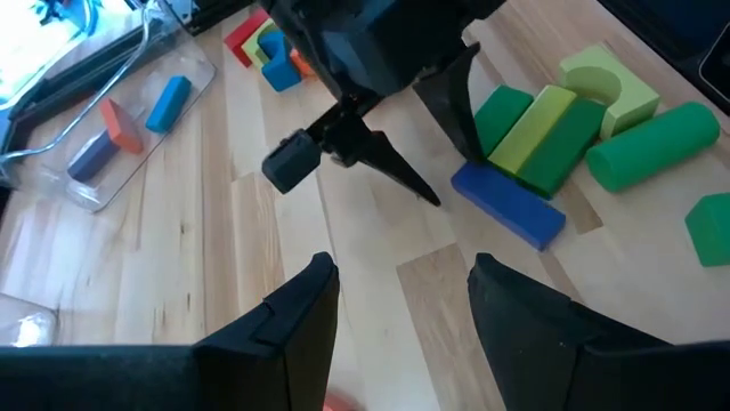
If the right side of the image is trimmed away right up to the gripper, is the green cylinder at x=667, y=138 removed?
yes

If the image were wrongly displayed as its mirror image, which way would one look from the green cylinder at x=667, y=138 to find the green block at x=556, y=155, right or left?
right

